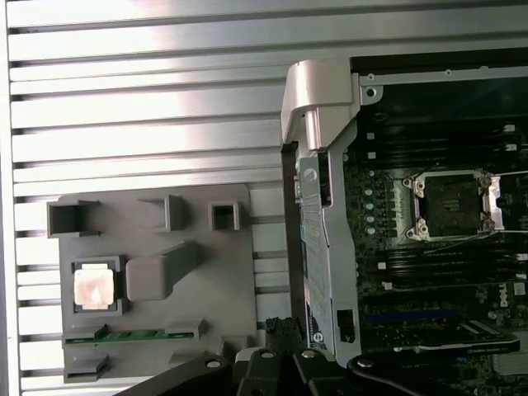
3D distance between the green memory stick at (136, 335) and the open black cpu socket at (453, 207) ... 36.9 centimetres
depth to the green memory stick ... 35.2 centimetres
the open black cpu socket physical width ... 5.8 centimetres
